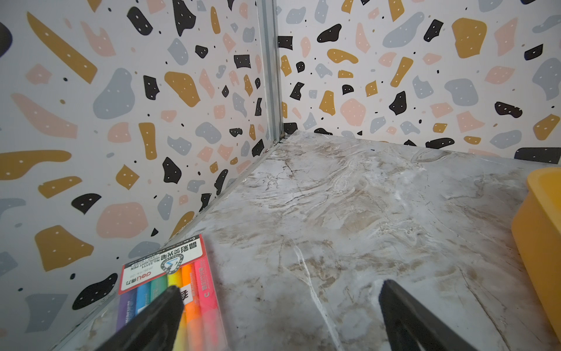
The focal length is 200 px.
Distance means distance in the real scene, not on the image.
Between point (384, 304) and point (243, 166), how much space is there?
430mm

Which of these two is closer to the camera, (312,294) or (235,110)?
(312,294)

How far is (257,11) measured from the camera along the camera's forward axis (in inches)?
16.44

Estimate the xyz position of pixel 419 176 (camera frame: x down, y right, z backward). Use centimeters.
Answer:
(-1.0, 24.6, -33.9)

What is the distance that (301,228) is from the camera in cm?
27.5

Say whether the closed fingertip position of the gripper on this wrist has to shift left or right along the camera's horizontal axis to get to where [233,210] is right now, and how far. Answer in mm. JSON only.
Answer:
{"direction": "left", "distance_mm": 71}

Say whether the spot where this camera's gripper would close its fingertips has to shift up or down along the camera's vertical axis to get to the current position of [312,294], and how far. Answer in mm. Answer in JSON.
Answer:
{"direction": "down", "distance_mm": 58}

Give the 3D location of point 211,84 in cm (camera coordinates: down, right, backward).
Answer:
(-16.9, -12.0, -36.0)

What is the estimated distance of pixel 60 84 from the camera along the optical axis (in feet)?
0.660

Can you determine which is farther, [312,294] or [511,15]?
[511,15]

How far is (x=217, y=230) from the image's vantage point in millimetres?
287

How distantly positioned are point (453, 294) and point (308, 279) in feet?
0.458

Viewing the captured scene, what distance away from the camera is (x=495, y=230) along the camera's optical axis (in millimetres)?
244

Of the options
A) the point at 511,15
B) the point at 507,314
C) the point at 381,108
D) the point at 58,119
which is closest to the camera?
the point at 507,314

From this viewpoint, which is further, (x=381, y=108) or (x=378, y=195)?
(x=381, y=108)

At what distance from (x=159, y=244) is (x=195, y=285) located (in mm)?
165

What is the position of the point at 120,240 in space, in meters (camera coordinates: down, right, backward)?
(0.075, -0.219, -0.275)

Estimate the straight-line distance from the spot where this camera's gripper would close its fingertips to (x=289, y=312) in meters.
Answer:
0.120

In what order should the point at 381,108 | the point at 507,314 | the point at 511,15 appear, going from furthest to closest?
the point at 381,108 → the point at 511,15 → the point at 507,314

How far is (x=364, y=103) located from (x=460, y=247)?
319mm

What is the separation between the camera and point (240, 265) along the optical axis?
239mm

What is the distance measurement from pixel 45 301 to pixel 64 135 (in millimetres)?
172

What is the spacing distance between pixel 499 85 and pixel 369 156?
22.5cm

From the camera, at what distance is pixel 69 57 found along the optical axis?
0.664 feet

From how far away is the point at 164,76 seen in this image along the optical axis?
28.8cm

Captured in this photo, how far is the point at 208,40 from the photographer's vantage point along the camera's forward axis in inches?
13.20

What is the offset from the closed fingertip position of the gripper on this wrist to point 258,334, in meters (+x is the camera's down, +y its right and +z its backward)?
(0.080, -0.018, -0.086)
